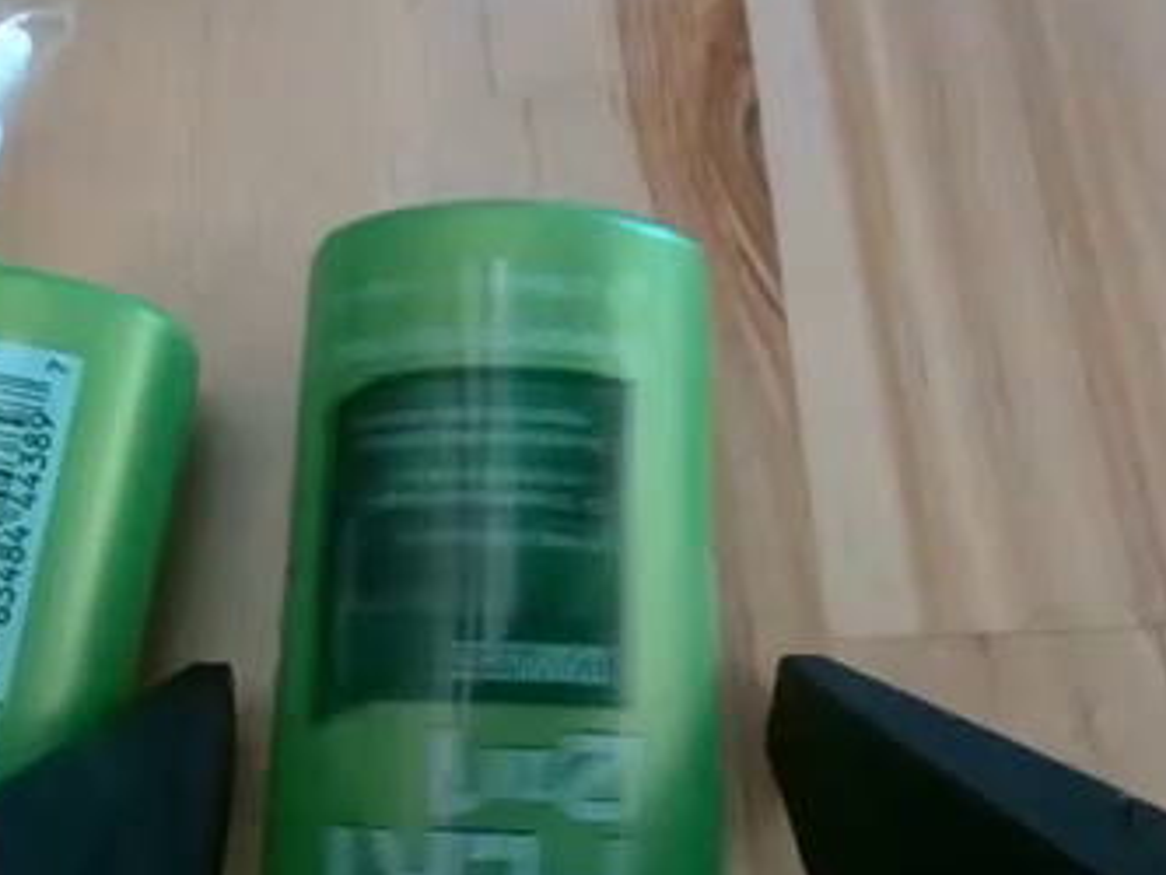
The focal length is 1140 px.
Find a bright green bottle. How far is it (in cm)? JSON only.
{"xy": [491, 831], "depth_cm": 8.5}
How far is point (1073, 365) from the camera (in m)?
0.119
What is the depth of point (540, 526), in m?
0.091
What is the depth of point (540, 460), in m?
0.093
